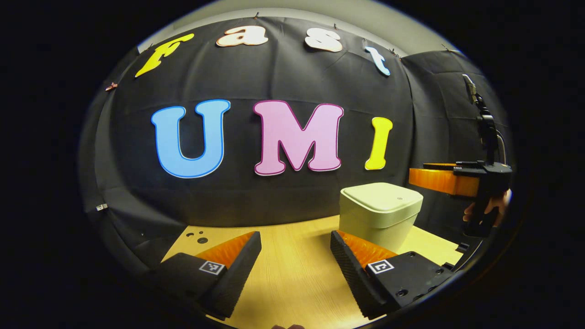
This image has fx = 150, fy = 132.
Pixel (243, 267) and pixel (230, 118) differ in depth, and the closer of them is pixel (243, 267).
The real-world distance between pixel (230, 118) and pixel (243, 267) is approximately 49.5 centimeters.
The camera sees pixel (290, 105) at a depth of 49.2 centimeters.
From the look of it, pixel (391, 97) is 61.9 centimeters from the camera.
